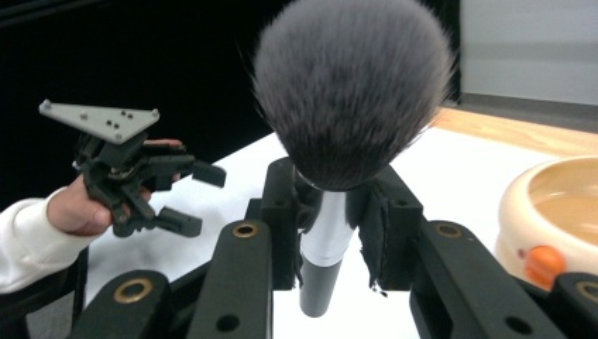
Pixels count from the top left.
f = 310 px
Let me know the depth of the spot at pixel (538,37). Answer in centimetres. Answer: about 133.0 cm
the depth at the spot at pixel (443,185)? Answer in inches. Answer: about 13.4 in
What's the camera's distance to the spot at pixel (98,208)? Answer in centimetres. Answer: about 28.4 cm
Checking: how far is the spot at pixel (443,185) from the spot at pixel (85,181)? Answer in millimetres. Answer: about 367 mm
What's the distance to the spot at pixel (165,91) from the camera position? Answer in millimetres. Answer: about 1025 mm
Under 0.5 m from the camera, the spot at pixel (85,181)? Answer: yes
